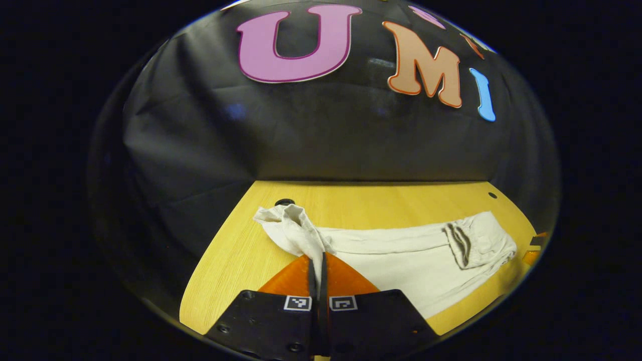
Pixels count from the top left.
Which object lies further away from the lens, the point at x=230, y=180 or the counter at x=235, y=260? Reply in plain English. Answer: Ranking the point at x=230, y=180 and the counter at x=235, y=260 by depth, the farther comes out as the point at x=230, y=180.
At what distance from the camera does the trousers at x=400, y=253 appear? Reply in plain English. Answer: The trousers at x=400, y=253 are at a depth of 245 millimeters.
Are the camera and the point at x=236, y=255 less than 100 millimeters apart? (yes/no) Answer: No
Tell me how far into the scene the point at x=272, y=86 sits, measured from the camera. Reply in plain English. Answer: The camera depth at the point at x=272, y=86 is 297 millimeters.
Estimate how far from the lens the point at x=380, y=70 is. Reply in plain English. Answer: The photo places the point at x=380, y=70 at a depth of 271 millimeters.
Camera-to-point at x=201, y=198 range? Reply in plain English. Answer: The estimated depth of the point at x=201, y=198 from the camera is 442 millimeters.
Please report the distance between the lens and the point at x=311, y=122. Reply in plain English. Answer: The camera sees the point at x=311, y=122 at a depth of 367 millimeters.
